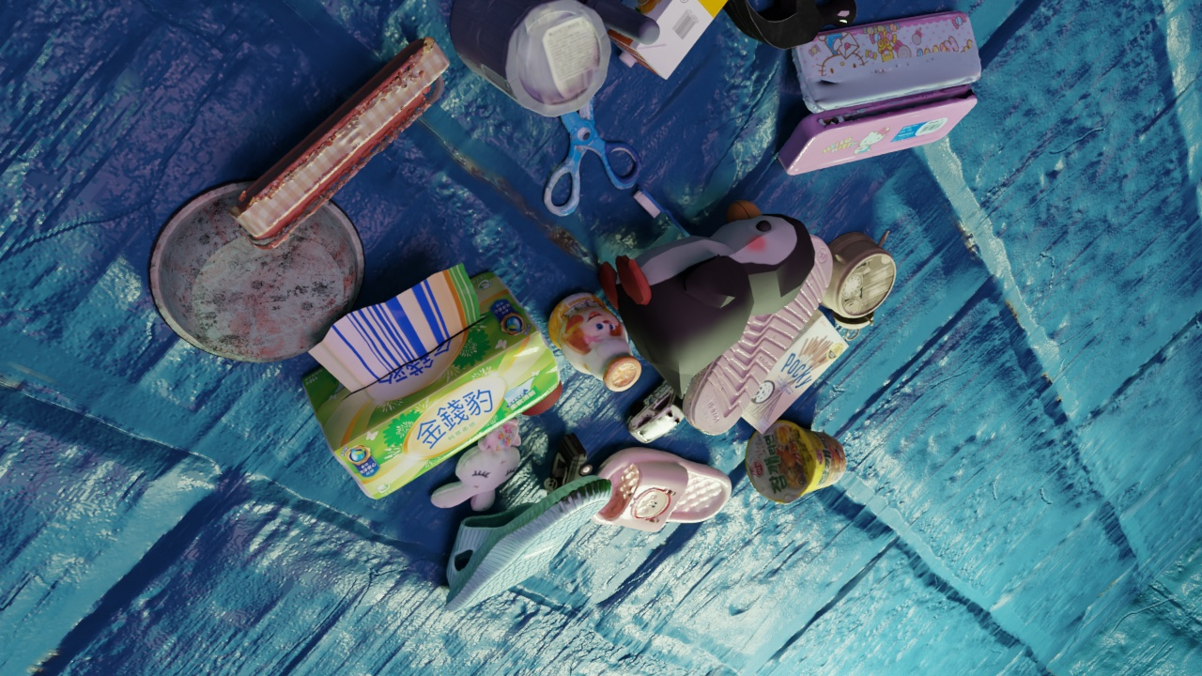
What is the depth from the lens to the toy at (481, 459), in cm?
86.0
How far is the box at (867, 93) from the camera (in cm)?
83.2
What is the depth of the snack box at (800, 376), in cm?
101.2
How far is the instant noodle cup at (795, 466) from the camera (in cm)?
107.5
